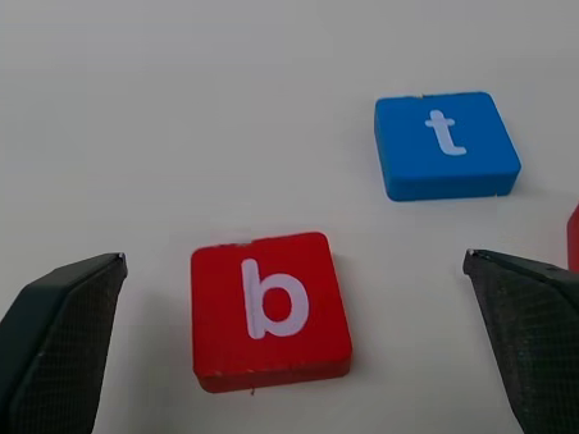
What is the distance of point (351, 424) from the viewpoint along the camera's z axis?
0.10m

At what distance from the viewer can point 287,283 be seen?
0.11m

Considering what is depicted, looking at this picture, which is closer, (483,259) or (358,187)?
(483,259)

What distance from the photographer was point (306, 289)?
4.19 inches

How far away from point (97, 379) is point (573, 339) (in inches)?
2.82

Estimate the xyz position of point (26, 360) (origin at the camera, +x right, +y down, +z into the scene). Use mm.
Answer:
(-33, 18, 60)

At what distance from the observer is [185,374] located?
0.11 metres

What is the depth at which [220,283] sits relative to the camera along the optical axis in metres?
0.11

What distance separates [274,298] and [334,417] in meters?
0.03

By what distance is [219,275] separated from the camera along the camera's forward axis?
10.9 cm

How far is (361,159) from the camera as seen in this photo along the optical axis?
0.464 feet

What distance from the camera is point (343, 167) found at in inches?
5.51

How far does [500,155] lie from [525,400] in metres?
0.07

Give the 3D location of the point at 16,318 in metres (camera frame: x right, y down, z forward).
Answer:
(-0.038, 0.014, 0.067)

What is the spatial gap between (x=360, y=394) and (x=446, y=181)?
5.5 centimetres

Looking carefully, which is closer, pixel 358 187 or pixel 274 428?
pixel 274 428

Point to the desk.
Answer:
[99,68]
